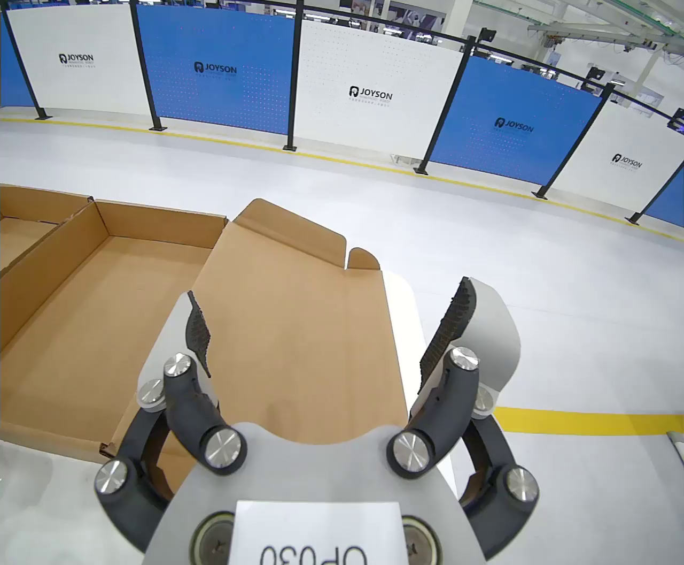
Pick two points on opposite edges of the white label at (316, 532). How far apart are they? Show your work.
Physical span ≈ 3.3 cm
Edges: (233, 532), (403, 532)
Span in the image = 403 - 233 = 170 px
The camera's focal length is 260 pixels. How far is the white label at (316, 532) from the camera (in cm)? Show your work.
Depth = focal length * physical span / span in the image = 260 * 3.3 / 170 = 5.0 cm
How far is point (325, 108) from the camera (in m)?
2.10
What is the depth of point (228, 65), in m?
1.92
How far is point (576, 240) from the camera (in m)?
2.04
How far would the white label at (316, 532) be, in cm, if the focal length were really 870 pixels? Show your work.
Depth = focal length * physical span / span in the image = 870 * 3.3 / 170 = 16.9 cm
